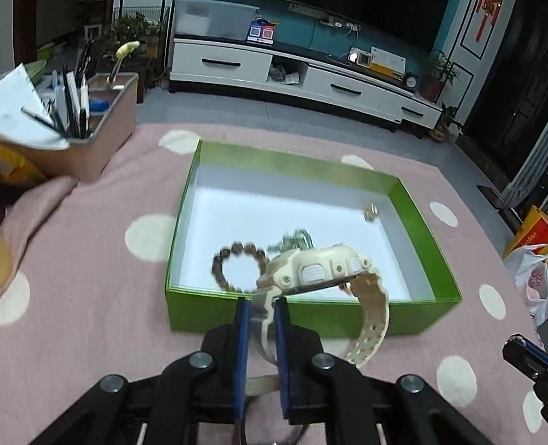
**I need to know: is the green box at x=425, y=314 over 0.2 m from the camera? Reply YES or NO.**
YES.

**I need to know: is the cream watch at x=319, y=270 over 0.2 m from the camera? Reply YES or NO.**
NO.

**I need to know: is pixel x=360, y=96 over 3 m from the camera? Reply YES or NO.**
NO.

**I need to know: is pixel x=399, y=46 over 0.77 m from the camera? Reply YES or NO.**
YES.

